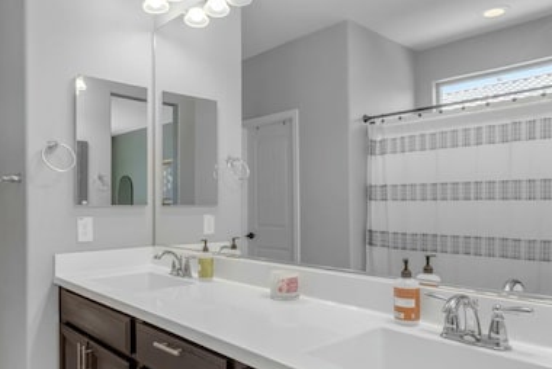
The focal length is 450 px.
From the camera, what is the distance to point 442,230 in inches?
53.1

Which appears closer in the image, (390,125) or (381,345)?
(381,345)

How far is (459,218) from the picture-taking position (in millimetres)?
1316

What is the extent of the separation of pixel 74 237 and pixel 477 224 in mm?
1725

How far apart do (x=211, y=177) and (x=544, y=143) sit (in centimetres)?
137

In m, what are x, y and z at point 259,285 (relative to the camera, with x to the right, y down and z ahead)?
(-0.07, 0.42, 1.84)

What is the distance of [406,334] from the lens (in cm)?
122

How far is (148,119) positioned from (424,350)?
182 centimetres

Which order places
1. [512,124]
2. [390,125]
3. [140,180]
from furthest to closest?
[140,180] → [390,125] → [512,124]

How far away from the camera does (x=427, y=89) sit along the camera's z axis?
139cm

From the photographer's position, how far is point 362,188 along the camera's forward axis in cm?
154

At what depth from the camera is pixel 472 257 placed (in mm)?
1294

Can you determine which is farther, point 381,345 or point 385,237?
point 385,237

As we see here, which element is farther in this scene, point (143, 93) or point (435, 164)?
point (143, 93)

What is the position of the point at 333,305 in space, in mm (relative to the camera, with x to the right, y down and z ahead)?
(189, 414, 1529)

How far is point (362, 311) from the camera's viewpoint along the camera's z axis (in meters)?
1.45

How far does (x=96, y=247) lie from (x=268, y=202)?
943 millimetres

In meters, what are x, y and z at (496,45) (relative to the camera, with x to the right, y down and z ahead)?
(0.57, -0.36, 1.27)

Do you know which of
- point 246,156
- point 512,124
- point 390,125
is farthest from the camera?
point 246,156

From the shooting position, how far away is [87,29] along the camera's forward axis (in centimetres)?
217

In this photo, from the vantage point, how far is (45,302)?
6.47 feet

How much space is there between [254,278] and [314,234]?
357mm

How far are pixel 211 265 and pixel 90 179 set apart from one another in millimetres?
748
